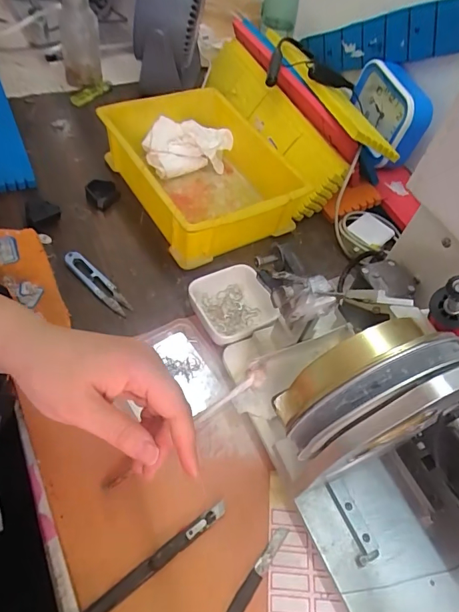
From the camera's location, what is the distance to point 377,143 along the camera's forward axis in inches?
20.42

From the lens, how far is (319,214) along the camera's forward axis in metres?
0.591

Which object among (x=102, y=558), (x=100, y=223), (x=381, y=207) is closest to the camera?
(x=102, y=558)

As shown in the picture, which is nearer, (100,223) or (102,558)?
(102,558)

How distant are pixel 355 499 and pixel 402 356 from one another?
0.188m

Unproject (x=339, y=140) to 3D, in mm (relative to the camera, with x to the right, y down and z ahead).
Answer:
(147, -222, 569)

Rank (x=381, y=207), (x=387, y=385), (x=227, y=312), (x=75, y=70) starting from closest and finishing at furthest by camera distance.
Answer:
(x=387, y=385) → (x=227, y=312) → (x=381, y=207) → (x=75, y=70)

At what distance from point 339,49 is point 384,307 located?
611 millimetres

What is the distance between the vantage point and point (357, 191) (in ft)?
1.923

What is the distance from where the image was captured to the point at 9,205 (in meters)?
0.510

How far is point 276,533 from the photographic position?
1.153ft

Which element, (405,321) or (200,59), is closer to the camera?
(405,321)

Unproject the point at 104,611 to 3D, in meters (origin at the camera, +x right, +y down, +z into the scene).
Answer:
(-0.089, 0.218, 0.304)

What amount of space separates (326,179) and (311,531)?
404mm

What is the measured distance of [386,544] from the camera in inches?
13.41

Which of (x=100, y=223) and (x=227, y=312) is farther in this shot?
(x=100, y=223)

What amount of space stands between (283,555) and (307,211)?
1.357ft

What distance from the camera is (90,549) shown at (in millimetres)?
325

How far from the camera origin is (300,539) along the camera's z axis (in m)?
0.350

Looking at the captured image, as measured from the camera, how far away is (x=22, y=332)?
293mm

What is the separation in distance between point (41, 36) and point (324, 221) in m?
0.601

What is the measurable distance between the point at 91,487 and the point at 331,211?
0.454m

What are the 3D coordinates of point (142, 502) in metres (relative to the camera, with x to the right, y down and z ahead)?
(-0.070, 0.158, 0.341)
